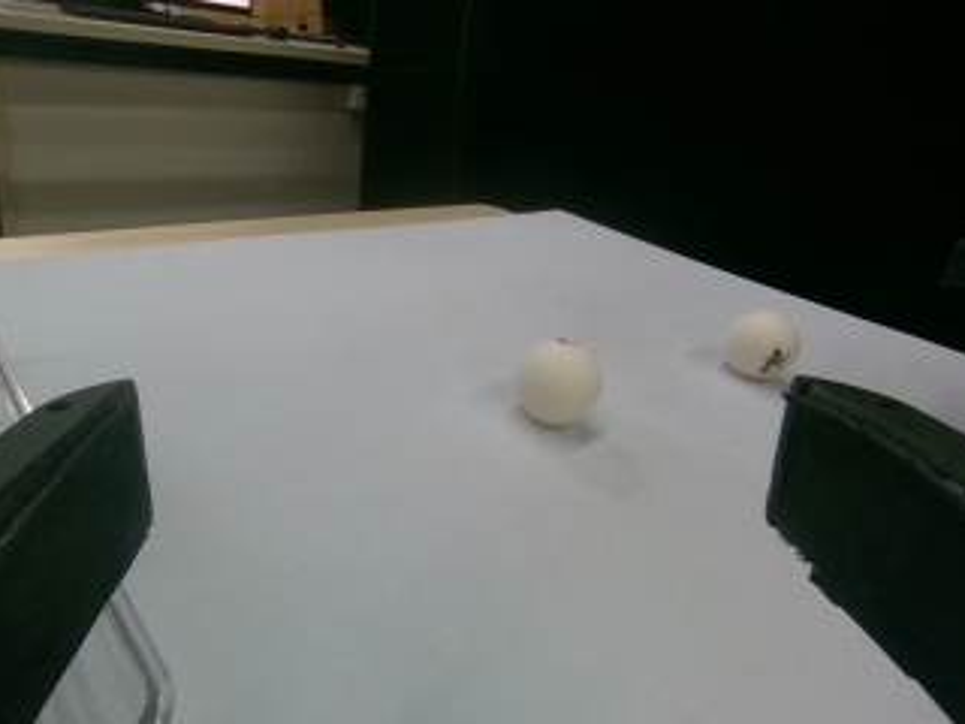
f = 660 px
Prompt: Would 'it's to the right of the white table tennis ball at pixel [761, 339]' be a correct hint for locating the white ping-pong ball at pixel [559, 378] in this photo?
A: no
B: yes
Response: A: no

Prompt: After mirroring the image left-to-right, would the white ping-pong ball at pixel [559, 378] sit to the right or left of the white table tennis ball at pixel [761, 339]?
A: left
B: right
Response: B: right

